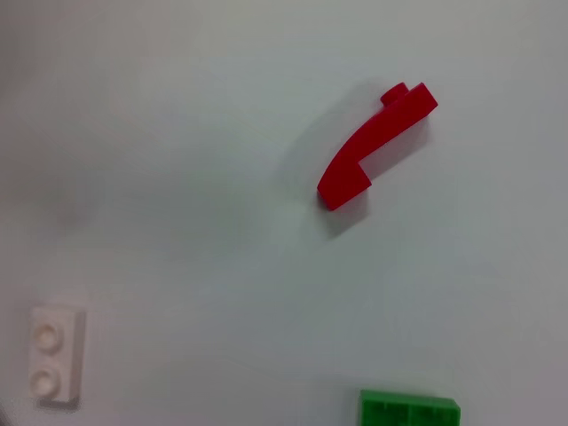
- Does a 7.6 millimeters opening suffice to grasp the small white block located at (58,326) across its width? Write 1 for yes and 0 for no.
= 0
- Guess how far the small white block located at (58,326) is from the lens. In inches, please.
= 7.3
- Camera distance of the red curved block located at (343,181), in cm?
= 17.4
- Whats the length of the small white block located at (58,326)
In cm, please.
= 3.2
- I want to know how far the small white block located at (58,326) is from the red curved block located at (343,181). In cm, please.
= 10.8
